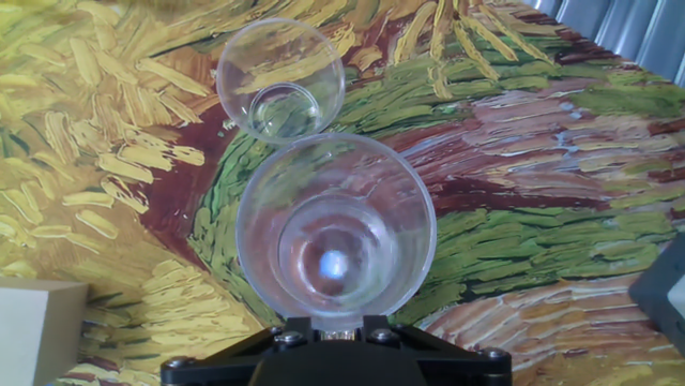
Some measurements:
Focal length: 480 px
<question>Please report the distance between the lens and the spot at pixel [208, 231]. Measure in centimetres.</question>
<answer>About 35.8 cm.</answer>
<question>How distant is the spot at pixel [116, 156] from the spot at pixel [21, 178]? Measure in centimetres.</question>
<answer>About 6.7 cm apart.</answer>
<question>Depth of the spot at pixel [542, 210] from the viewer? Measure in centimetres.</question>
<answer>Close to 38.9 cm.</answer>
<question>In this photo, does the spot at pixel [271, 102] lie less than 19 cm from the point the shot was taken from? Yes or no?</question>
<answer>no</answer>
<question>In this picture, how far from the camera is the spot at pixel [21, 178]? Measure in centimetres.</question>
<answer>I'd say 34.9 cm.</answer>
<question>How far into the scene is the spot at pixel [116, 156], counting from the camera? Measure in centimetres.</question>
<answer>About 35.7 cm from the camera.</answer>
